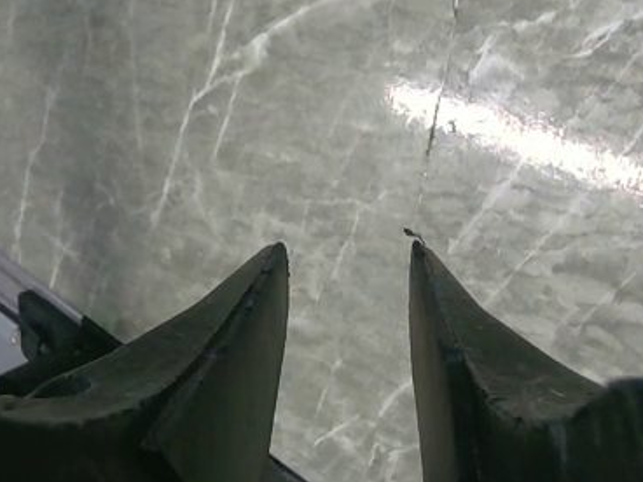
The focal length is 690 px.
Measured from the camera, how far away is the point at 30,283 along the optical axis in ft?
2.043

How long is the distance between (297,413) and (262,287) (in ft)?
1.081

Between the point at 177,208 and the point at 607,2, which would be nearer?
the point at 607,2

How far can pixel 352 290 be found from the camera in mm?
375

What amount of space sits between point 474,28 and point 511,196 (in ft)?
0.243

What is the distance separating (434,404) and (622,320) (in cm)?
21.5

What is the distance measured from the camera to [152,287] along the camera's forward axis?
0.501 meters

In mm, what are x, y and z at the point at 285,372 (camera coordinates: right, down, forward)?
(-21, 80, 433)

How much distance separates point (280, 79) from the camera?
0.362 m

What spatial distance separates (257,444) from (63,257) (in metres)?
0.491

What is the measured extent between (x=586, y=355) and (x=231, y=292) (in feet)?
0.742

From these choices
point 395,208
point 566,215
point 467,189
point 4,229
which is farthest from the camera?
point 4,229

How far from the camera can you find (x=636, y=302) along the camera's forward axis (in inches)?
10.78

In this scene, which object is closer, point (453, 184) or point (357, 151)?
point (453, 184)

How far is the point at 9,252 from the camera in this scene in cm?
63.3

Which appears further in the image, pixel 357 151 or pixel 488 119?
pixel 357 151

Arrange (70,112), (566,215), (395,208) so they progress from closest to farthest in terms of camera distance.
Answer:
(566,215) → (395,208) → (70,112)

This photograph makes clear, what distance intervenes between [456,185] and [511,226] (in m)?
0.031

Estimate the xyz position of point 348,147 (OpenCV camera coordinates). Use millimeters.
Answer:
(14, -48, 346)

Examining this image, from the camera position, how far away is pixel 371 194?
346 mm

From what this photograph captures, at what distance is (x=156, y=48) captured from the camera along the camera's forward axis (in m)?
0.420

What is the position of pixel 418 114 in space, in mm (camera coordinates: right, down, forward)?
(45, -59, 313)

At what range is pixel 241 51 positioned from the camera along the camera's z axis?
37.3cm
